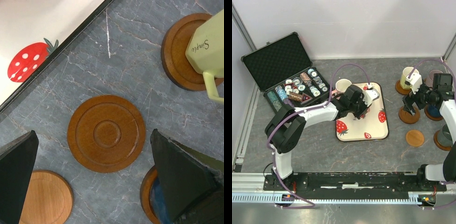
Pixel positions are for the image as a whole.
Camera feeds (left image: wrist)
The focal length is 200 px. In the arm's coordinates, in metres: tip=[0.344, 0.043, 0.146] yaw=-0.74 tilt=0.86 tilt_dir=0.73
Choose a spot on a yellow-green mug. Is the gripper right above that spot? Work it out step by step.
Yellow-green mug: pixel (221, 46)
Spot straight below the gripper: (83, 121)
Gap right in the image ~ 0.135 m
Gap up in the image ~ 0.082 m
Image right, in the arm's axes = (cos(yaw), sin(yaw)) = (cos(-0.74), sin(-0.74)) = (0.738, -0.674)
Image up, in the arm's axes = (-sin(yaw), cos(yaw)) = (0.674, 0.738)
Move = gap right * image right + gap up * image up = 0.135 * (0.738, -0.674) + 0.082 * (0.674, 0.738) = (0.155, -0.030) m
Goal = tip + move = (0.344, 0.043) + (0.155, -0.030) = (0.499, 0.013) m
Length of the move = sqrt(0.155**2 + (-0.030)**2) = 0.158 m
Lined up (within 0.02 m)? 0.158 >= 0.02, so no
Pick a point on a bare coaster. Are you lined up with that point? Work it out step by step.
Bare coaster: pixel (106, 133)
Spot straight below the gripper: (83, 121)
Gap right in the image ~ 0.031 m
Gap up in the image ~ -0.016 m
Image right, in the arm's axes = (cos(yaw), sin(yaw)) = (cos(-0.74), sin(-0.74)) = (0.738, -0.674)
Image up, in the arm's axes = (-sin(yaw), cos(yaw)) = (0.674, 0.738)
Move = gap right * image right + gap up * image up = 0.031 * (0.738, -0.674) + (-0.016) * (0.674, 0.738) = (0.012, -0.033) m
Goal = tip + move = (0.344, 0.043) + (0.012, -0.033) = (0.356, 0.010) m
Length of the move = sqrt(0.012**2 + (-0.033)**2) = 0.035 m
Lined up (within 0.02 m)? 0.035 >= 0.02, so no
